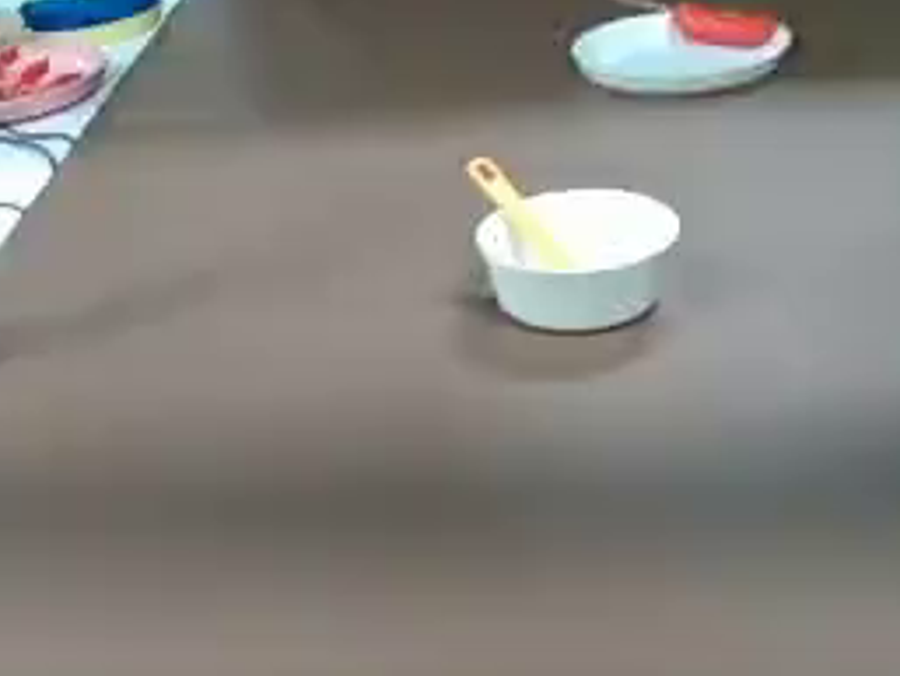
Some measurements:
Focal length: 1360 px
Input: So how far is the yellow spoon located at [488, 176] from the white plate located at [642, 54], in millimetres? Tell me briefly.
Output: 392 mm
